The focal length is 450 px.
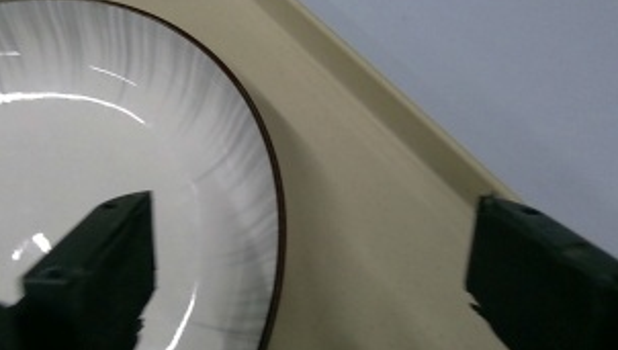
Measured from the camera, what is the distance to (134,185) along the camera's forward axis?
0.155 meters

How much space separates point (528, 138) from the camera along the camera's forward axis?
16.5cm

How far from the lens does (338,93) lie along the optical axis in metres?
0.169

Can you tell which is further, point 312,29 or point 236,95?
point 312,29

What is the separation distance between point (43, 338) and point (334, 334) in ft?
0.297

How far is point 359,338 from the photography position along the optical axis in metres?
0.133

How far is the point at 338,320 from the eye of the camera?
13.5 cm

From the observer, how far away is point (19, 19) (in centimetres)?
15.3

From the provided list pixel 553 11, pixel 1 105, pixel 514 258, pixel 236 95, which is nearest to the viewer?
pixel 514 258

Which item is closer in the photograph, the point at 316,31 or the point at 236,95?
the point at 236,95

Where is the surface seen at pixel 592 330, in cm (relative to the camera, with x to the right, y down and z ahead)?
(4.0, 2.2, 6.7)

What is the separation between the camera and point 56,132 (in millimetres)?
165

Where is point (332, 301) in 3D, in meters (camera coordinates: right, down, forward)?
(0.007, 0.039, 0.138)

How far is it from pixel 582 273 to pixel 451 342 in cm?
7.2

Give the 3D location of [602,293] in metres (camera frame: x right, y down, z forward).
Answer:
(0.041, 0.017, 0.065)

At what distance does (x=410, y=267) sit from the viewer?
142 mm

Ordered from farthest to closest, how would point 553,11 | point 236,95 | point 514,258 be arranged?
point 553,11 > point 236,95 > point 514,258

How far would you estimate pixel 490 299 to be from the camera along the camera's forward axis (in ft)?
0.300

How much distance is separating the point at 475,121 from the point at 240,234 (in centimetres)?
9.5

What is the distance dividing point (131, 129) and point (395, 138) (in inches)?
3.79

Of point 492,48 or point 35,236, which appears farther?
point 492,48

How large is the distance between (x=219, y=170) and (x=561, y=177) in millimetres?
116

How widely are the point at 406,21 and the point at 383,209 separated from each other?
8.6 cm
